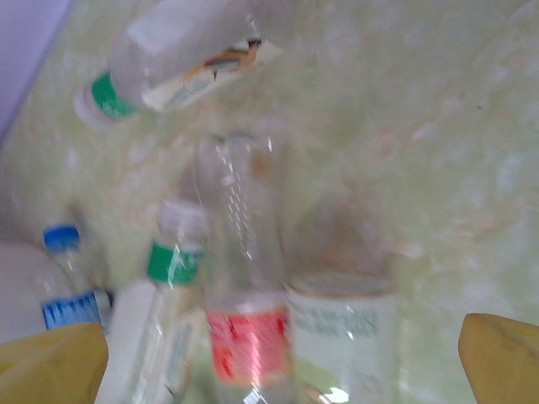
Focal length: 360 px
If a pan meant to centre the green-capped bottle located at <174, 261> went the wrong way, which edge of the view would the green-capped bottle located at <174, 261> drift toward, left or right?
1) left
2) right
1
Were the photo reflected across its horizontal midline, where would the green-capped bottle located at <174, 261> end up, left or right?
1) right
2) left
2
